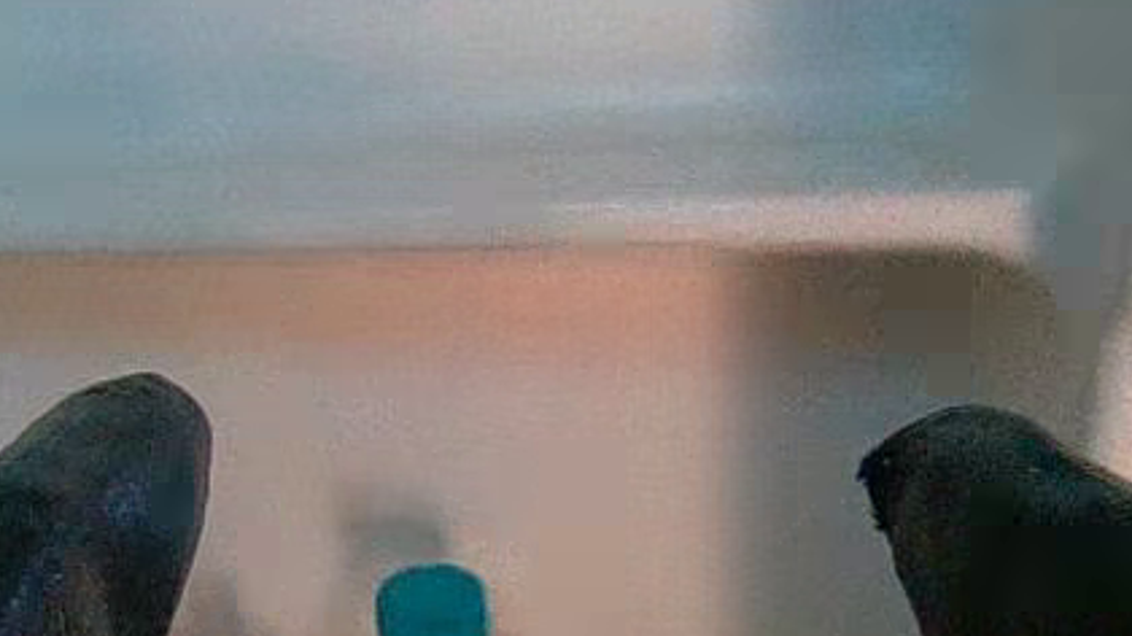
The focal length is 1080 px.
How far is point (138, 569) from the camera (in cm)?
8.1
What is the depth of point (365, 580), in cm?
30.2
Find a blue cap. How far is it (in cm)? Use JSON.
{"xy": [432, 610], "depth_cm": 25.9}
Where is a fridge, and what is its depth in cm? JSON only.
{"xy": [677, 114], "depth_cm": 21.5}
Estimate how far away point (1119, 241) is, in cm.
15.0
